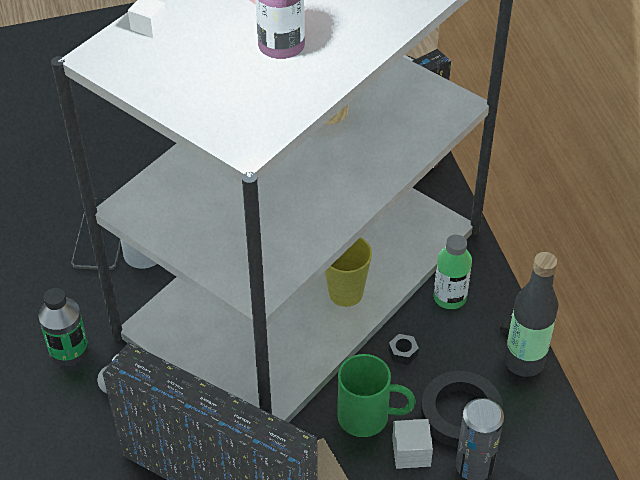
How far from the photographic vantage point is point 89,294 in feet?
6.230

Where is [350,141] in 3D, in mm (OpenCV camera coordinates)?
(43, -138, 1717)

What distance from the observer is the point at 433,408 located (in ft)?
5.684

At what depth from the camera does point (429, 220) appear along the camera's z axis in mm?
1972

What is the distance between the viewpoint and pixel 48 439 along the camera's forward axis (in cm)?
173.0

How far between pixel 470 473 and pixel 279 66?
0.625 m

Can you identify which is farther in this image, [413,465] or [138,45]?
[413,465]

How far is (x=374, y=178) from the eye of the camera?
1.671m

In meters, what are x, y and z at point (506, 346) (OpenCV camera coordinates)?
(0.274, 0.156, 1.798)

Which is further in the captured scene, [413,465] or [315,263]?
[413,465]

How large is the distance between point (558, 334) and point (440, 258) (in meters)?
0.632

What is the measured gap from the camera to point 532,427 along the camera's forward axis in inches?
68.48

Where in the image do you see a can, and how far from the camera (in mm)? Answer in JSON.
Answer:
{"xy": [479, 439], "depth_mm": 1597}

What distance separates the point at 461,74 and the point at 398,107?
33.74 inches

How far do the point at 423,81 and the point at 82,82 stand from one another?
569 millimetres

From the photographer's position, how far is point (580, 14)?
6.404 feet

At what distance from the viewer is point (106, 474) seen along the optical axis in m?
1.693

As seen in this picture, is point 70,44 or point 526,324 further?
point 70,44

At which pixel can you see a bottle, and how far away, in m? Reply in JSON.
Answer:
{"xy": [63, 328], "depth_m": 1.743}
